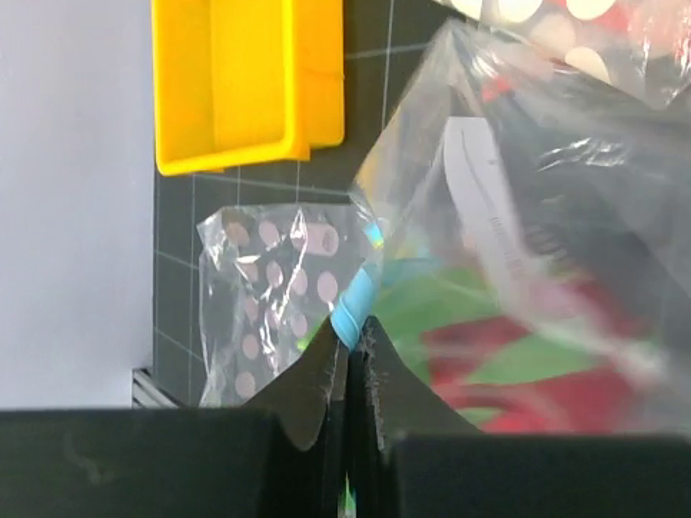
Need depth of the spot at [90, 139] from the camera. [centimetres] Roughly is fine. 73 cm
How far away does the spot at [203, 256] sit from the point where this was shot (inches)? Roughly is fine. 24 in
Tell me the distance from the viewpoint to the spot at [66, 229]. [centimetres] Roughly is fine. 74 cm
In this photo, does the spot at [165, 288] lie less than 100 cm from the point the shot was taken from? Yes
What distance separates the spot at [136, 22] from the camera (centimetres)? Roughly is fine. 74 cm
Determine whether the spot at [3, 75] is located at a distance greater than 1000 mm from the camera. No
